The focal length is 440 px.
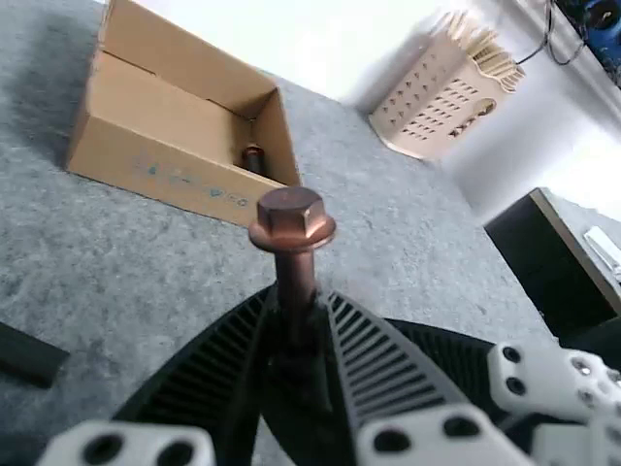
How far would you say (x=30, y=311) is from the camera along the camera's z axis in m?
0.209

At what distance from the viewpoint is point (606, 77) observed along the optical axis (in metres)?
0.724

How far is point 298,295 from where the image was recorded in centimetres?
11.1

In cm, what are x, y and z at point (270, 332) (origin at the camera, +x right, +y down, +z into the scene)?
(-1.0, 2.6, 11.3)

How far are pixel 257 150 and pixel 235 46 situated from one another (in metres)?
0.178

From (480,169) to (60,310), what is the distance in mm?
811

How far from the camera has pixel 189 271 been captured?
28.1cm

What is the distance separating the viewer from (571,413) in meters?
0.106

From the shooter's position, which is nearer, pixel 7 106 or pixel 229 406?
pixel 229 406

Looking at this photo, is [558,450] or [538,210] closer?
[558,450]

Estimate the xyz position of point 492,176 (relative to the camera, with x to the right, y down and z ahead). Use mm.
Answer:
(374, -115, 902)

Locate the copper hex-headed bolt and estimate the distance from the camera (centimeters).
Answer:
(294, 228), 10.0 centimeters

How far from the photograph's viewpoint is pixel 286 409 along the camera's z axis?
0.122m

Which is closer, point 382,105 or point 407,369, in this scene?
point 407,369

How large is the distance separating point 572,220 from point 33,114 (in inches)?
44.39

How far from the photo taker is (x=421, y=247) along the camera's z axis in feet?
1.654

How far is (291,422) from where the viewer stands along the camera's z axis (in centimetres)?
12.1

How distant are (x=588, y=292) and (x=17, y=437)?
1184 millimetres
